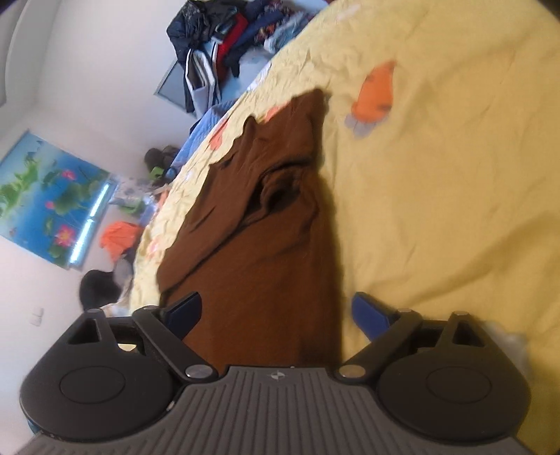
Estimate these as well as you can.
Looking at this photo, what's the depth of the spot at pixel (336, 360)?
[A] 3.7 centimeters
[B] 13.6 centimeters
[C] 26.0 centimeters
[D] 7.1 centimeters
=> B
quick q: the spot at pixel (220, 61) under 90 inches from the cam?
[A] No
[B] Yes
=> B
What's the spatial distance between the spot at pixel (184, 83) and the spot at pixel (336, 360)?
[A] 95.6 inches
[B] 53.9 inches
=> A
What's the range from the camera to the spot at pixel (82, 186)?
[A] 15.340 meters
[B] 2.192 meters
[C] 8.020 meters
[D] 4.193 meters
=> B
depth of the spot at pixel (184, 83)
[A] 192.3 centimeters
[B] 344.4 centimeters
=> A
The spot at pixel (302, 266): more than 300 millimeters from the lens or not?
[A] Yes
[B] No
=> B
